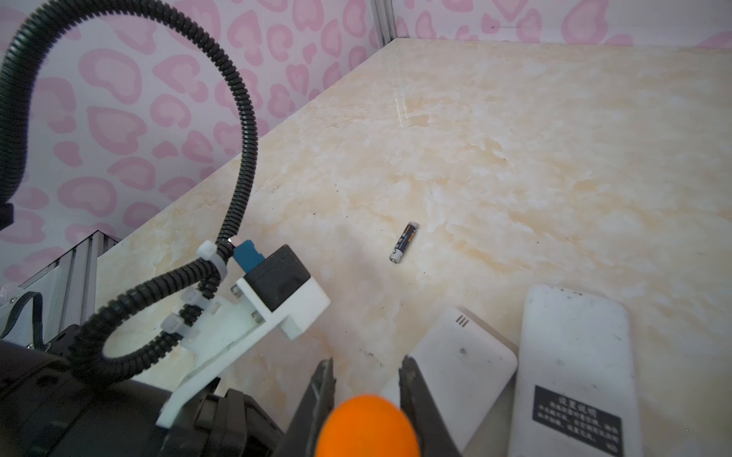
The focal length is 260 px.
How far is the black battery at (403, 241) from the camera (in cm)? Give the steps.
Physical span ≈ 4.4 cm
Edge pixels: (393, 262), (414, 222)
Span in the image = sqrt((414 - 393)^2 + (262 - 222)^2) = 45 px
Depth = focal length * physical span / span in the image = 260 * 4.4 / 45 = 25.4 cm
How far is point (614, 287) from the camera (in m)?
0.178
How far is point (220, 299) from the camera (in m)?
0.143
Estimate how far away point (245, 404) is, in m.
0.144
